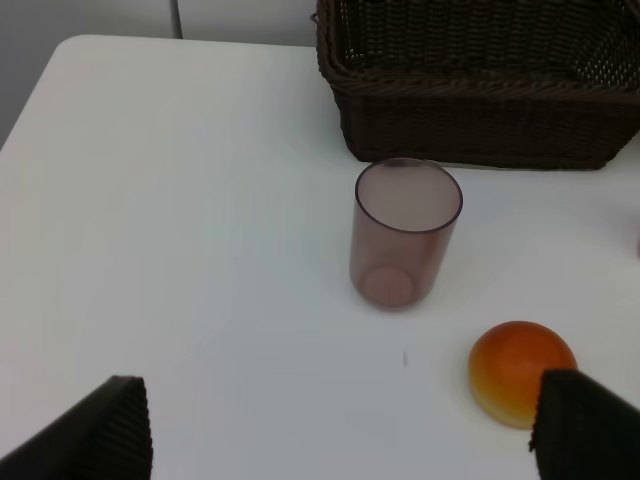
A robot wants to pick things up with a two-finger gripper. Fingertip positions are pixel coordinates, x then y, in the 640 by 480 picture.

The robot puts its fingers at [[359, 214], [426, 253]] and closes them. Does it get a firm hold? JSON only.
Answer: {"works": false, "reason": "too_narrow"}

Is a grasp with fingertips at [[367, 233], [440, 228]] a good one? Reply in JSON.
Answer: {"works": false, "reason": "too_narrow"}

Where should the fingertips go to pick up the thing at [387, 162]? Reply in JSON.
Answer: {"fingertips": [[338, 208], [467, 236]]}

